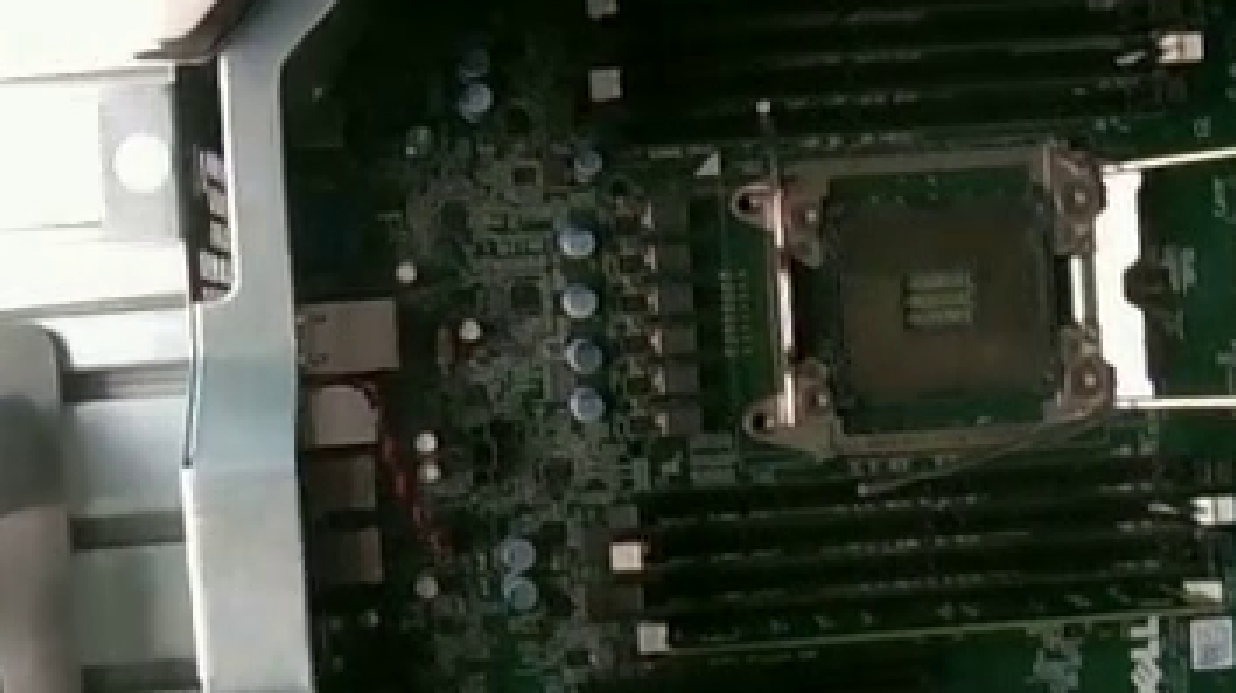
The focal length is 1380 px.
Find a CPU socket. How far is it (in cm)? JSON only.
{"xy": [929, 323], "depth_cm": 35.1}
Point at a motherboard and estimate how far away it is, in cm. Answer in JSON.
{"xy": [891, 386], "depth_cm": 35.1}
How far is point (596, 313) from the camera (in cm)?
35.0
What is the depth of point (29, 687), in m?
0.368
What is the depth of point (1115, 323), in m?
0.343
